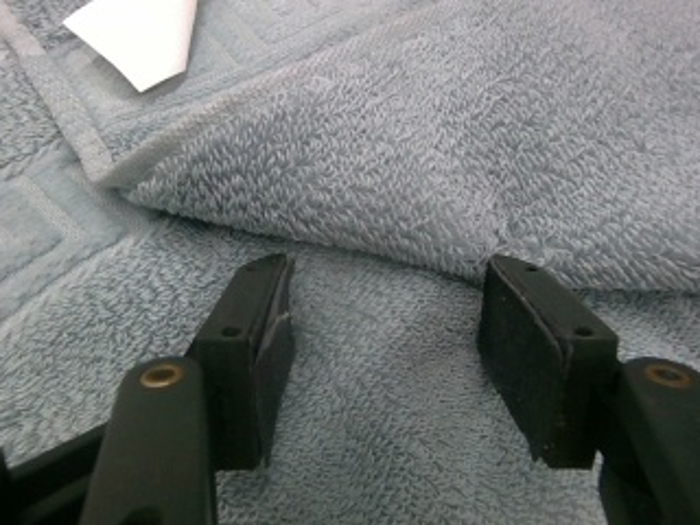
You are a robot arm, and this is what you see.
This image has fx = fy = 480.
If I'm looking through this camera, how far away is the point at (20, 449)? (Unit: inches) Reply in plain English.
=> It's 3.4 inches away.
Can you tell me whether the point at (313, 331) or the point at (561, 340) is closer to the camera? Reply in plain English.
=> The closer one is the point at (561, 340).
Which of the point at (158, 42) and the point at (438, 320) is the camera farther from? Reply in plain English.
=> The point at (158, 42), by depth.
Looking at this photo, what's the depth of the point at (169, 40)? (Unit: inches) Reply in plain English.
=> 6.2 inches.
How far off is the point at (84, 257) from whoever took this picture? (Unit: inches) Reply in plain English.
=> Somewhere near 4.1 inches.
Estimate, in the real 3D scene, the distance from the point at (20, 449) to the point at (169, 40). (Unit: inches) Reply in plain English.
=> Straight line: 5.1 inches.
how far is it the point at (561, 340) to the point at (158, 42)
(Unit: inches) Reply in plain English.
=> That's roughly 6.0 inches.
